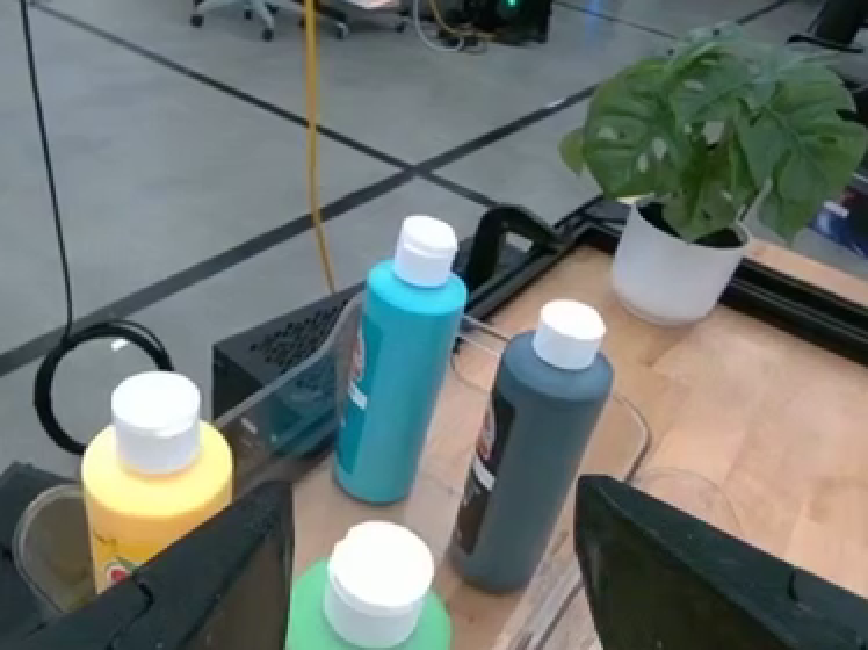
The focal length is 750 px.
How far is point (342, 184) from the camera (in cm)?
272.0
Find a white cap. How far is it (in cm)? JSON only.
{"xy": [381, 567], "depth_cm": 19.8}
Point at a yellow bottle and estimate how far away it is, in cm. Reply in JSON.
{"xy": [158, 463], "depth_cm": 23.7}
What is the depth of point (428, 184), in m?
2.813
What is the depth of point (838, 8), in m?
0.977
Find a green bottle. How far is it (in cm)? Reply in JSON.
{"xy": [370, 620], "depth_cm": 19.7}
